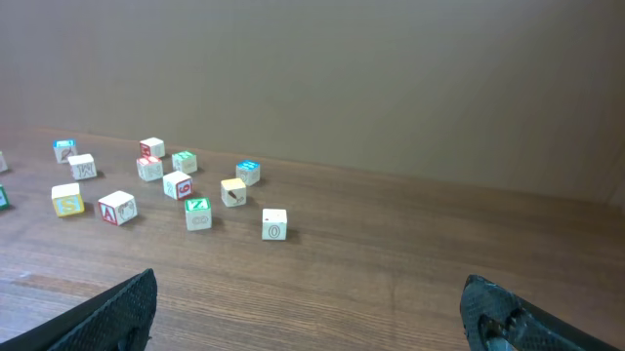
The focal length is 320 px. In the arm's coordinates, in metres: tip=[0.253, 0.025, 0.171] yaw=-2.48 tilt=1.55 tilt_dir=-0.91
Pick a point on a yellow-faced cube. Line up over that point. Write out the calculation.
Yellow-faced cube: at (68, 203)
Where the gripper would land: below the picture
Error right in the picture: about -0.299 m
Error up in the picture: about 0.276 m
Picture right, in the arm's axes = (cos(yaw), sin(yaw)) = (cos(-2.48), sin(-2.48)) = (-0.789, -0.614)
Picture up, in the arm's axes = (-sin(yaw), cos(yaw)) = (0.614, -0.789)
Move = error right * picture right + error up * picture up = -0.299 * (-0.789, -0.614) + 0.276 * (0.614, -0.789) = (0.405, -0.034) m
New position = tip + move = (0.253, 0.025) + (0.405, -0.034) = (0.658, -0.009) m
Length of the move = sqrt(0.405^2 + (-0.034)^2) = 0.406 m
Lined up before the move (within 0.02 m)? 0.406 >= 0.02, so no
